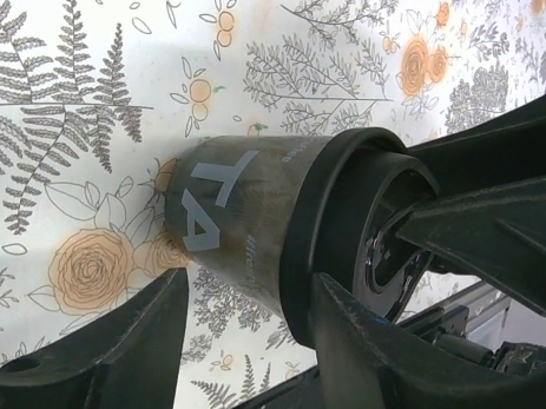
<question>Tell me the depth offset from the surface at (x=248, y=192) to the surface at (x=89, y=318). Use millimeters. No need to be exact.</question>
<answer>It's 33 millimeters deeper.</answer>
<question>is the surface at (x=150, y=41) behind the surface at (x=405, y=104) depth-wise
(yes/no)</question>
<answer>no</answer>
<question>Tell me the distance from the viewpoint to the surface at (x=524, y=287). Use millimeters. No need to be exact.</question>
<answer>That's 190 millimeters.</answer>
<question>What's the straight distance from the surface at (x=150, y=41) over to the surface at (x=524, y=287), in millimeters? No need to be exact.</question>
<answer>Somewhere around 188 millimeters.</answer>
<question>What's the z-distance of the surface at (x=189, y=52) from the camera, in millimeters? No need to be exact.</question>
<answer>Approximately 218 millimeters.</answer>
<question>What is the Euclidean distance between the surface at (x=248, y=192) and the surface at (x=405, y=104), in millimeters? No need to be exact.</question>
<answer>Best guess: 243 millimeters.</answer>
